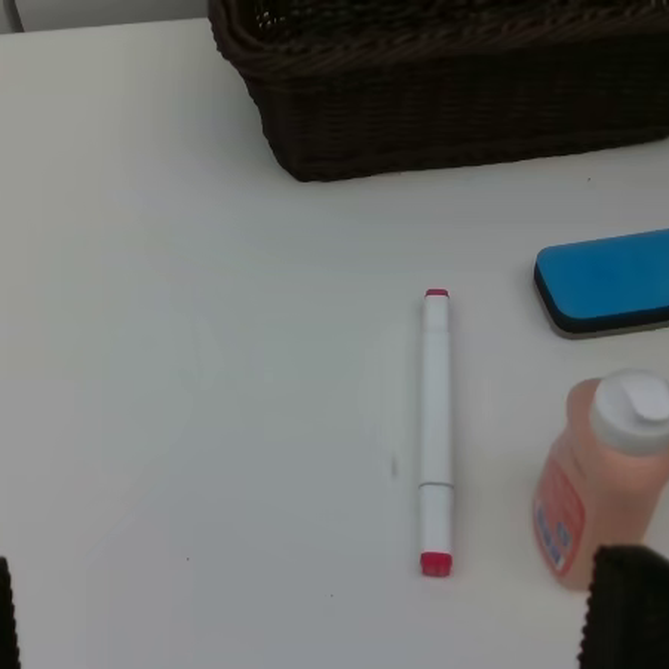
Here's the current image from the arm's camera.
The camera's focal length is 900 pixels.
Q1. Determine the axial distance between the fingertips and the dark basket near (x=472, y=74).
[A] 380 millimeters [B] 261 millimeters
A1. [A]

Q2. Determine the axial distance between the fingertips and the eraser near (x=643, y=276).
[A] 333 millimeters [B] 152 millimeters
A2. [A]

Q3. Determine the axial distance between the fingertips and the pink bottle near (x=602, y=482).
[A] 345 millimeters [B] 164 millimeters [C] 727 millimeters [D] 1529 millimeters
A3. [B]

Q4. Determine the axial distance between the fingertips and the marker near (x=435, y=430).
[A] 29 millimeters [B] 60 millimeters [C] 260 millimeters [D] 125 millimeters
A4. [C]

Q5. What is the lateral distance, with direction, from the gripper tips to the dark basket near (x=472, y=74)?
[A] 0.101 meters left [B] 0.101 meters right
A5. [B]

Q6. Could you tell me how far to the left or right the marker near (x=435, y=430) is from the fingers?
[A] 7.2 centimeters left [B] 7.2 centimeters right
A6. [B]

